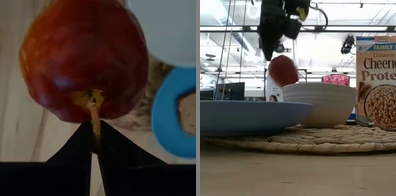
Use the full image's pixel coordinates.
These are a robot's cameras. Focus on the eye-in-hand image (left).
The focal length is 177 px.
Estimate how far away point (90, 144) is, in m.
0.077
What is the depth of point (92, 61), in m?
0.088
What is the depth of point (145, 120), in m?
0.308
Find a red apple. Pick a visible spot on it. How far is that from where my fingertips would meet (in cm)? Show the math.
Where the fingertips would meet: at (96, 130), depth ≈ 11.0 cm
Red apple: at (82, 60), depth ≈ 8.8 cm
Forward = object depth − fingertip depth = 8.8 − 11.0 = -2.2 cm
Right of the fingertips ≈ -0.9 cm
Down from the fingertips ≈ -3.9 cm
Distance = √(forward² + right² + down²) = √((-2.2)² + (-0.9)² + (-3.9)²) = 4.6 cm
